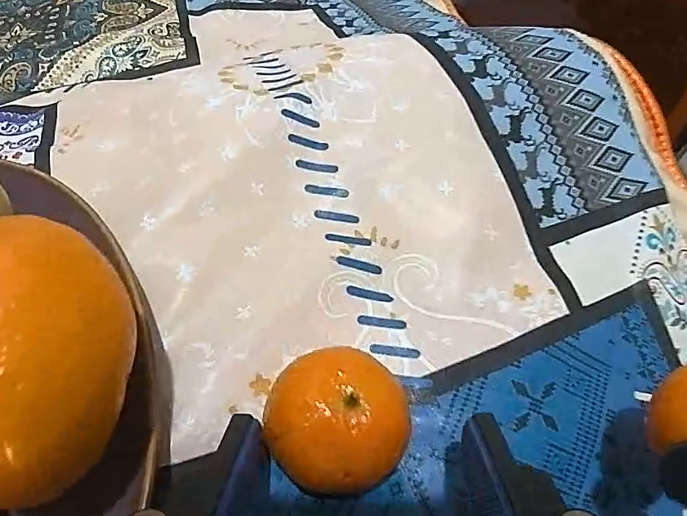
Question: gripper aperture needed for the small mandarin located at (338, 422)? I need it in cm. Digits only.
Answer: 3.5

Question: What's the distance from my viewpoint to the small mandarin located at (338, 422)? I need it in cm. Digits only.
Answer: 11.2

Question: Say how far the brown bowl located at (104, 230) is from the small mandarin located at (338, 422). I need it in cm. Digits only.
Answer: 9.3

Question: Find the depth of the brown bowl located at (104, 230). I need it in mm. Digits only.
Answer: 139

